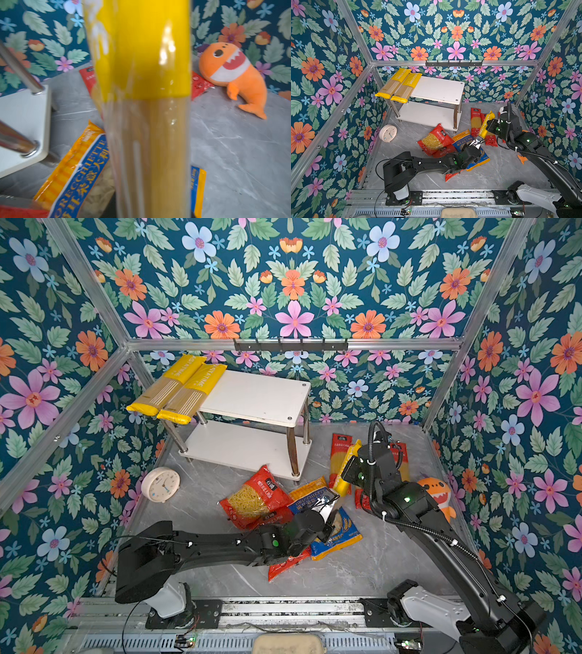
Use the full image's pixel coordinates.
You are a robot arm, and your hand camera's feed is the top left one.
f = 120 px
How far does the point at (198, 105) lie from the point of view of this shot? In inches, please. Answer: Somewhere near 13.2 in.
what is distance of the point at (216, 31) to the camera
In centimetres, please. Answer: Somewhere near 45.8 cm.
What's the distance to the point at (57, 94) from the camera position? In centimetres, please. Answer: 40.1 cm from the camera.
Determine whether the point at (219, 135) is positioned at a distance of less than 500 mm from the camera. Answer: yes
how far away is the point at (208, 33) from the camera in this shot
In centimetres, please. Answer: It's about 48.2 cm away.
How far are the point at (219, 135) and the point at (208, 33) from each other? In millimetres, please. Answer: roughly 404 mm
